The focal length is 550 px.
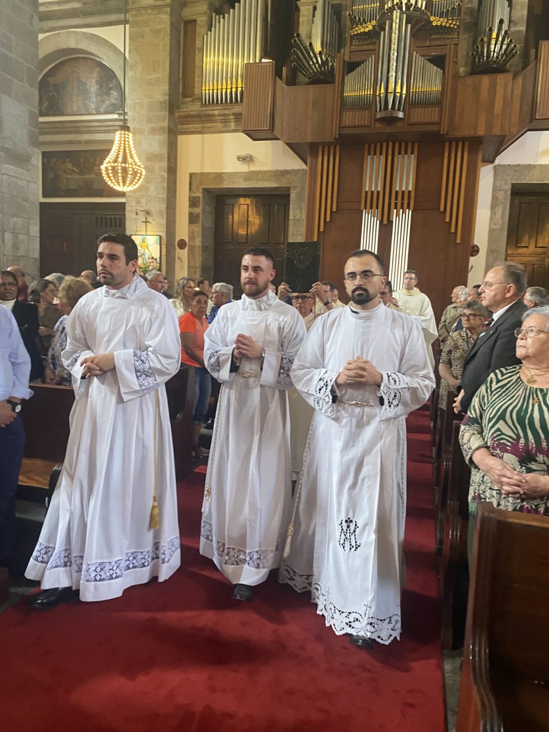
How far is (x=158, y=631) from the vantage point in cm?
271

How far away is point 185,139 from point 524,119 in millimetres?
6448

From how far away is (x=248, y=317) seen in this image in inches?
131

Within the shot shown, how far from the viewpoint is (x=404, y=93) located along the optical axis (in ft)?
28.9

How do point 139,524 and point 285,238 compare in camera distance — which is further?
point 285,238

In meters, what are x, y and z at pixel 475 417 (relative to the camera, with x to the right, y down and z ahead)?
(0.93, 0.24, 2.51)

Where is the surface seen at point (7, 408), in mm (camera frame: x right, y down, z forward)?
(-1435, 230, 2938)

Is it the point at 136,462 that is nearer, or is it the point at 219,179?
the point at 136,462

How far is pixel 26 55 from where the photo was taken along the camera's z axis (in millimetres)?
7332

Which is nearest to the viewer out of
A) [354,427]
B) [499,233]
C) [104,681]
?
[104,681]

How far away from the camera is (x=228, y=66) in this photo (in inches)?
421

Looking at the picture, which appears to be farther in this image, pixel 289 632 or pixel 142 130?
pixel 142 130

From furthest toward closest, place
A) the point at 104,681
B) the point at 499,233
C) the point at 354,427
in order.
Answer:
the point at 499,233 → the point at 354,427 → the point at 104,681

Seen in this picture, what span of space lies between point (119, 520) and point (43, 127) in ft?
38.8

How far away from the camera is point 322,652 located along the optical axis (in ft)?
8.52

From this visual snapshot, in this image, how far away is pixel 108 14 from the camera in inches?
443

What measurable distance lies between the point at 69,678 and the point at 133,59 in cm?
1151

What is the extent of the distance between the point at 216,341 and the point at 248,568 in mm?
1361

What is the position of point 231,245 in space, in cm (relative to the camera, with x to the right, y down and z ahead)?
(-93, -264, 1194)

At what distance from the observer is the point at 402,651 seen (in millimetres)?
2633

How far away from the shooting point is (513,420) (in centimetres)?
227

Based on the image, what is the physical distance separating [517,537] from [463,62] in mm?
10501

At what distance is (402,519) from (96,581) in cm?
164
